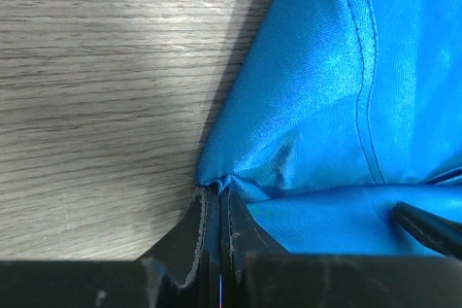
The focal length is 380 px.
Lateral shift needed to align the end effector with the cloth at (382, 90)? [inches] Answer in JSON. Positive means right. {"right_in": 3.0}
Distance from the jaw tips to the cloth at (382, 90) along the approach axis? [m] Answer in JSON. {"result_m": 0.051}
